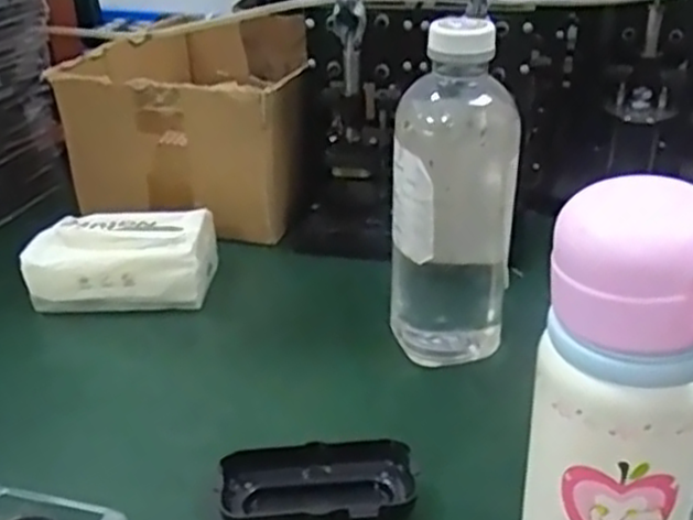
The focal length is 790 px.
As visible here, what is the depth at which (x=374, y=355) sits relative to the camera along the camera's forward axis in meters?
0.583

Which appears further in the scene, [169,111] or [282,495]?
[169,111]

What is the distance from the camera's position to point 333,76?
714 mm

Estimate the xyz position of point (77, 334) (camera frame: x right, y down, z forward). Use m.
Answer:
(-0.216, 0.060, 0.632)

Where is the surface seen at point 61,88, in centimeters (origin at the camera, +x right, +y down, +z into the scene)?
(-26.1, -15.6, 72.1)

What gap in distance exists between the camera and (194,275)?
628 mm

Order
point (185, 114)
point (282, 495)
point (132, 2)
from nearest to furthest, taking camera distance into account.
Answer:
point (282, 495), point (185, 114), point (132, 2)

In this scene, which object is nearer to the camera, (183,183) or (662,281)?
(662,281)

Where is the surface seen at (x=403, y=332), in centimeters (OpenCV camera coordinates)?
(4.4, 5.5, 60.0)

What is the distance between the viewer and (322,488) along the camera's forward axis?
0.464 metres

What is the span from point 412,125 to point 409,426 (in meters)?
0.195

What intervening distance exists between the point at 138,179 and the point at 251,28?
1.033 ft

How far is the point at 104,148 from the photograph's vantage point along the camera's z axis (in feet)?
2.395

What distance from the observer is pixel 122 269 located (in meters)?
0.625

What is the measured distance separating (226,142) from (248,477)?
33.7cm

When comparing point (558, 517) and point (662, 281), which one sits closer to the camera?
point (662, 281)

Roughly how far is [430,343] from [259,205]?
21.5 centimetres

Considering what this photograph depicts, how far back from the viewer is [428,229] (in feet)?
1.674

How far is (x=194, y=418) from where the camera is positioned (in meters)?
0.519

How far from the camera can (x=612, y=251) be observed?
28.8 centimetres

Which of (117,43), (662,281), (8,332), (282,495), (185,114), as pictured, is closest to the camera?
(662,281)

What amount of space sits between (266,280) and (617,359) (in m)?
0.430

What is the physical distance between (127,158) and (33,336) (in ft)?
0.636
